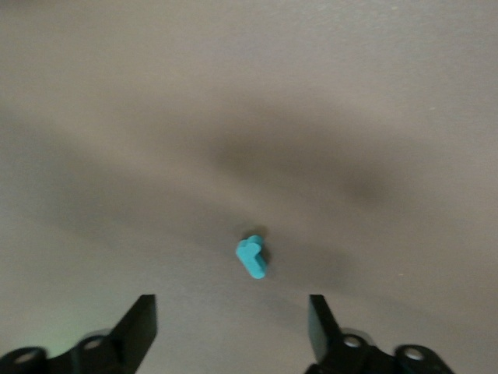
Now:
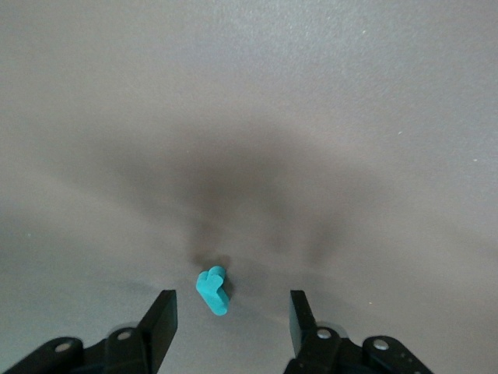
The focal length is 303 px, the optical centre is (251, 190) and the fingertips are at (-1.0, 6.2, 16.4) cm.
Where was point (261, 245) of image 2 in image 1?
[297, 218]
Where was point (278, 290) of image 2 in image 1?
[312, 259]
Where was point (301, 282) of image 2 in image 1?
[336, 254]
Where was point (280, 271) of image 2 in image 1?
[317, 243]
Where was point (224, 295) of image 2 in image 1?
[262, 260]
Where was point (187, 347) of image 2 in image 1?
[231, 305]
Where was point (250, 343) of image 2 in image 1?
[287, 305]
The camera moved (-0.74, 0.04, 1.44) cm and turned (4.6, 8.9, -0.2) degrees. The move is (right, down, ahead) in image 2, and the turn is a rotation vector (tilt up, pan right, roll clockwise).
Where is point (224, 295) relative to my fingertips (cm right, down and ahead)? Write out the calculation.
Match in image 1: (262, 260)
Lens distortion: small
Corrected for the turn = (262, 260) rotated by (-4.6, -8.9, 0.2) degrees = (214, 287)
Parallax in x = 214 − 224 = -10 px
Pixels from centre = 214 − 251 = -37 px
Depth = (focal length × move right − pixels from centre × move ahead) ÷ parallax = (303 × (-0.74) − (-37) × 1.44) ÷ (-10) = (-224.22 − (-53.28)) ÷ (-10) = -170.94 ÷ (-10) = 17.1 cm
Right of the camera = (x − centre x) × depth ÷ focal length = (224 − 251) × 17.1 ÷ 303 = -1.5 cm
Down from the camera = (y − centre y) × depth ÷ focal length = (295 − 190) × 17.1 ÷ 303 = 5.9 cm
Offset = (right, down, depth) − fingertips = (-1.5, 5.9, 17.1) − (-1.0, 6.2, 16.4) = (-0.5, -0.3, 0.7) cm
If I closed now, would that point be between the fingertips? maybe
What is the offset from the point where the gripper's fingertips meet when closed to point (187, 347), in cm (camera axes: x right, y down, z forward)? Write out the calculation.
Match in image 1: (231, 305)
Lens distortion: small, but the shift is too small to rely on once the turn is undone
Depth ≈ 18.5 cm
Right of the camera = (x − centre x) × depth ÷ focal length = (187 − 251) × 18.5 ÷ 303 = -3.9 cm
Down from the camera = (y − centre y) × depth ÷ focal length = (347 − 190) × 18.5 ÷ 303 = 9.6 cm
Offset = (right, down, depth) − fingertips = (-3.9, 9.6, 18.5) − (-1.0, 6.2, 16.4) = (-2.9, 3.4, 2.1) cm
If I closed now, would that point be between the fingertips? no
